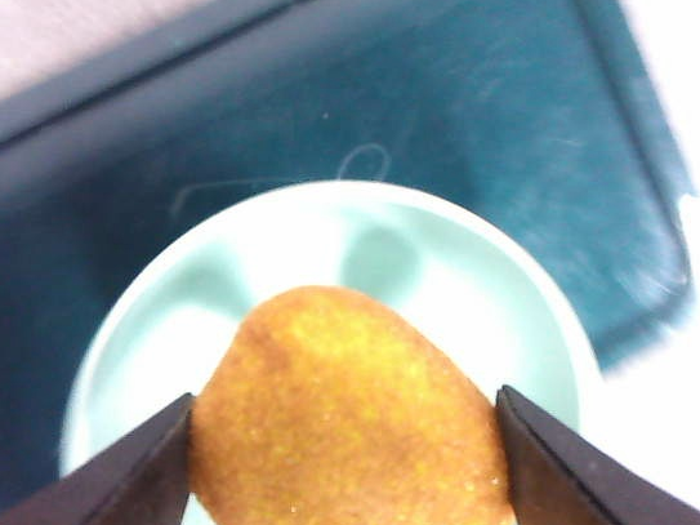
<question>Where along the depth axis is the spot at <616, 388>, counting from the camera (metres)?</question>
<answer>Approximately 0.209 m.</answer>
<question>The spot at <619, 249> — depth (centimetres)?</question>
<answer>That's 20.0 cm.</answer>
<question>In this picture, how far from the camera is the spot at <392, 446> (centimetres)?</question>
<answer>It's about 10.9 cm away.</answer>
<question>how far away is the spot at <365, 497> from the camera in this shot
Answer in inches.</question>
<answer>The depth is 4.2 in.</answer>
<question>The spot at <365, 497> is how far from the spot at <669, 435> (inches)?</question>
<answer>Roughly 6.1 in.</answer>
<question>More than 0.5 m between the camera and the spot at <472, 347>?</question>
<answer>Nope.</answer>
